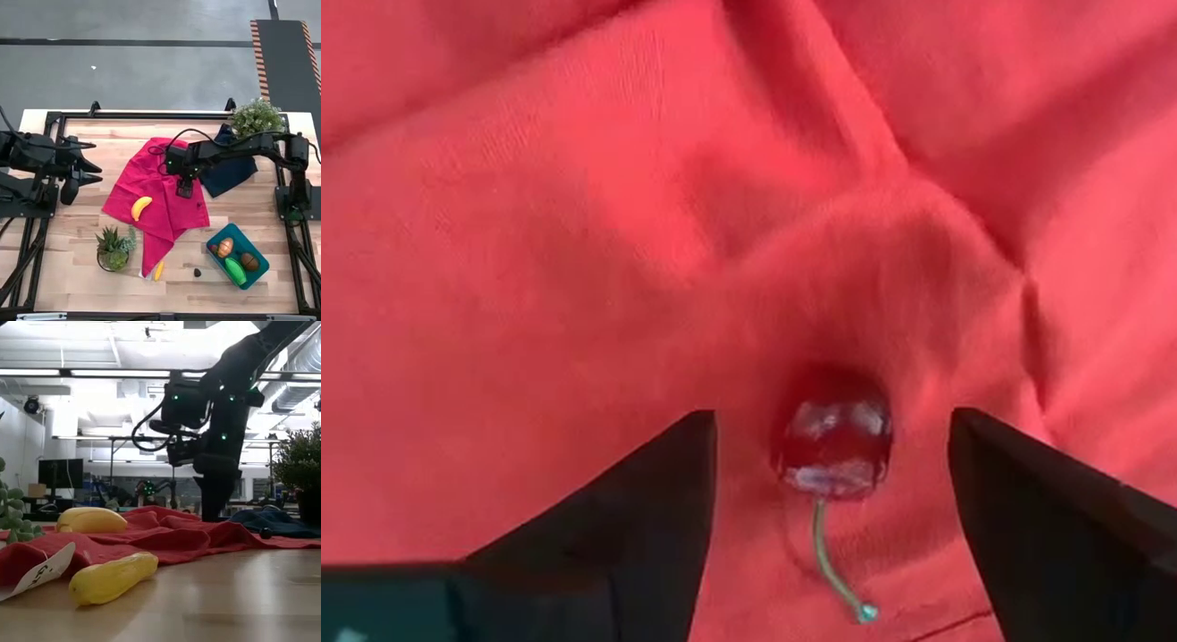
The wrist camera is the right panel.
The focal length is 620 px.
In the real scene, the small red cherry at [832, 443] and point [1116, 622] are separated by 49 mm, point to point.
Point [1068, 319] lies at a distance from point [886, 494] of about 46 mm.
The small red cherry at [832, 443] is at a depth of 100 mm.
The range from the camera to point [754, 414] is 112 mm.
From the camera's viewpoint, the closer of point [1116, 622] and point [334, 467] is point [1116, 622].
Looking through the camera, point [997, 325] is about 106 mm away.
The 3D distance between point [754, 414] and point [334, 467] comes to 70 mm.
